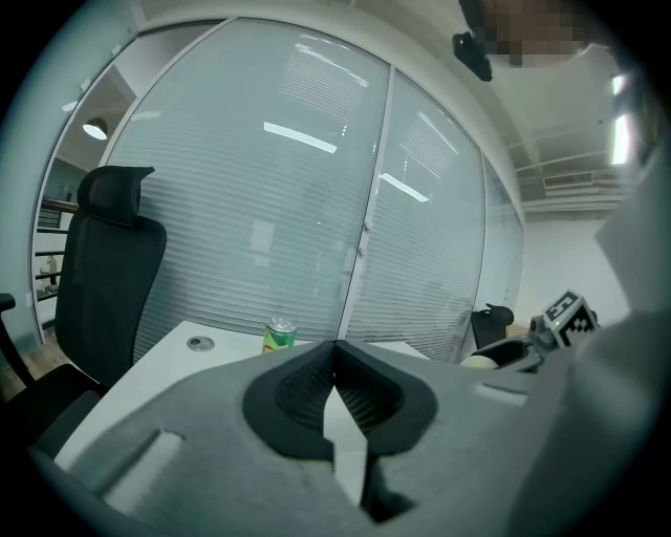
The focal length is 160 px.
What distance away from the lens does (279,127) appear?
16.94 inches

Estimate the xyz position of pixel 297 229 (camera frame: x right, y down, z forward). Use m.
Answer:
(-0.125, -0.118, 0.493)

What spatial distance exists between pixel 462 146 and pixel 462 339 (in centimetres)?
148.6

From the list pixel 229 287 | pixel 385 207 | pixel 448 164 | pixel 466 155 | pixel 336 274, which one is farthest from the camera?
pixel 466 155

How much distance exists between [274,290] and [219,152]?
48.9 centimetres

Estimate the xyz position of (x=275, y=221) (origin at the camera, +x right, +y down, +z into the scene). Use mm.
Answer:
(-190, -138, 467)

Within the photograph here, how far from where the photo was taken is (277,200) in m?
0.462

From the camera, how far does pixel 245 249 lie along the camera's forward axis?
444 millimetres

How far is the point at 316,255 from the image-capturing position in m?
0.522

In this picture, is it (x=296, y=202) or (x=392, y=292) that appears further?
(x=392, y=292)

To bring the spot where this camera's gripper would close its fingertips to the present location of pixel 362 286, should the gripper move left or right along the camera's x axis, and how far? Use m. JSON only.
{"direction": "right", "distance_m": 0.090}

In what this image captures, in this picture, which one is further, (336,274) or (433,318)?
(433,318)

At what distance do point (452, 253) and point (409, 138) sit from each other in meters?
0.665

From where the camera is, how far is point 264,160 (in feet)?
1.418

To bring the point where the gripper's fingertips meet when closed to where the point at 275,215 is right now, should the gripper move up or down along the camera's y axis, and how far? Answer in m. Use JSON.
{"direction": "up", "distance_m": 0.211}

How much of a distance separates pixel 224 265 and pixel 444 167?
1.178 metres

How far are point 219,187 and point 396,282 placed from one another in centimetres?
73.9

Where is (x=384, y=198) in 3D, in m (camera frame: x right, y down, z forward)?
(0.193, -0.270, 0.594)

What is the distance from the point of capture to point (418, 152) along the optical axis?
0.657 meters

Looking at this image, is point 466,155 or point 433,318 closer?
point 433,318

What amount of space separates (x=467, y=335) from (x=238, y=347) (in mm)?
1468

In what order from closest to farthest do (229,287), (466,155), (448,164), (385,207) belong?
(229,287), (385,207), (448,164), (466,155)

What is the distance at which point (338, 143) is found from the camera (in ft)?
1.675

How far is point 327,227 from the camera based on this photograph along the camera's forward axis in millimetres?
528

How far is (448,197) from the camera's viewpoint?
2.476 feet

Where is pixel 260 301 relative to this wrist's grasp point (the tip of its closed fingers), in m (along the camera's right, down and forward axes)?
(-0.250, 0.061, 0.361)

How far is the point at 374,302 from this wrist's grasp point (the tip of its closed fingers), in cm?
53.5
